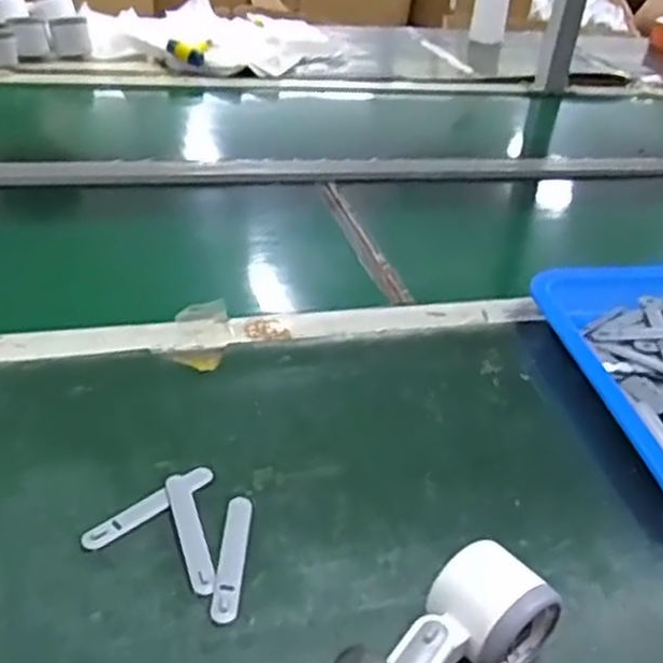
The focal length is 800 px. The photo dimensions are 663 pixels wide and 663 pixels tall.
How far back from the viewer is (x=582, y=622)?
18.19 inches

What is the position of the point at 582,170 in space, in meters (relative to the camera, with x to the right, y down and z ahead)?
(0.371, -0.237, 1.184)

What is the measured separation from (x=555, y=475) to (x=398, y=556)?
0.15 metres

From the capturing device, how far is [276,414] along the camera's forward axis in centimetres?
60.0

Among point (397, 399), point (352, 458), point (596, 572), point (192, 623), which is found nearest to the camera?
point (192, 623)

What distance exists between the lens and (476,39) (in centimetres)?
169.0

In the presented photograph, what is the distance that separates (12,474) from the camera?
0.53 metres

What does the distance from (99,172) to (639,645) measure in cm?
79.4

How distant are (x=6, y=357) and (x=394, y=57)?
3.916 ft

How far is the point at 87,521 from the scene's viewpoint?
1.644 ft

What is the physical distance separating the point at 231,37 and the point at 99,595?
1.13m

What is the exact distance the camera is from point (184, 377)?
633 mm

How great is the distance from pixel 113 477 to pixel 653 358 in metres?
0.44

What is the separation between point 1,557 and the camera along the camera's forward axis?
470 millimetres

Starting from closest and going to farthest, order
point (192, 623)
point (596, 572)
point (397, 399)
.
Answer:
point (192, 623)
point (596, 572)
point (397, 399)

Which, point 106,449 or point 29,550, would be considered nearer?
point 29,550

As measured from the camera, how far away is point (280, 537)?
500 millimetres

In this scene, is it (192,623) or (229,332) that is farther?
(229,332)

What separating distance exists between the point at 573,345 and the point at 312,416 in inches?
8.81

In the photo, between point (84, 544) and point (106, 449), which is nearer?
point (84, 544)

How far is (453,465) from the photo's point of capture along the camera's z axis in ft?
1.86

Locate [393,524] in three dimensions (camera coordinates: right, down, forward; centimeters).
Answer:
(4.1, 12.6, 51.7)

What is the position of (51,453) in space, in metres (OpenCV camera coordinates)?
(-0.191, 0.084, 0.548)
